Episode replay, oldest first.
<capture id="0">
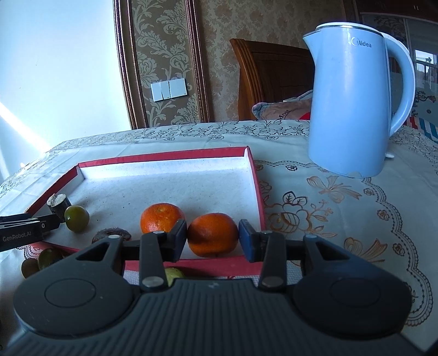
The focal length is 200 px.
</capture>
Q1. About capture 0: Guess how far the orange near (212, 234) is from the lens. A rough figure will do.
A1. Approximately 127 mm.

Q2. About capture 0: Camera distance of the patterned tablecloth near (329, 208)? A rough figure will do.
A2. Close to 205 mm.

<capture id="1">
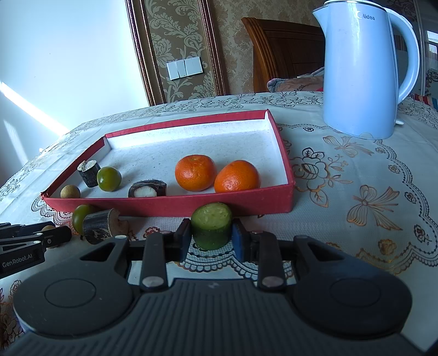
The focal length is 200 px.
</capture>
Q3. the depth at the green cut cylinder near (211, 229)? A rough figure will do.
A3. I'd say 129 mm.

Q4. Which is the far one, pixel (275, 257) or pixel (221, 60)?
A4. My answer is pixel (221, 60).

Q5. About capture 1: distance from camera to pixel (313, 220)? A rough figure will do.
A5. Looks like 159 mm.

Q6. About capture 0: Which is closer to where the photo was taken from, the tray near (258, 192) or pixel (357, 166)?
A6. The tray near (258, 192) sits closer.

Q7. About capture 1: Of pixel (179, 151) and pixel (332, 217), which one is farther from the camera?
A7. Pixel (179, 151) is the farther one.

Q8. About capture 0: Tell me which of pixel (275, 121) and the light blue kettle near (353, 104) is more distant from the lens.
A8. Pixel (275, 121), I'd say.

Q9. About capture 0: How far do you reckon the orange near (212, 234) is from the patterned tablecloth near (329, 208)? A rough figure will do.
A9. Best guess: 155 mm.

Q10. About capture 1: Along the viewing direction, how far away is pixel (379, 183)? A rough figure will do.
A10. Close to 170 mm.

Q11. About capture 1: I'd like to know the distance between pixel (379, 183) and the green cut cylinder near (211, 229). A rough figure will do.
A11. Somewhere around 191 mm.

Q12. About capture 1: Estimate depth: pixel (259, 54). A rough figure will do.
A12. The camera is 995 mm from pixel (259, 54).

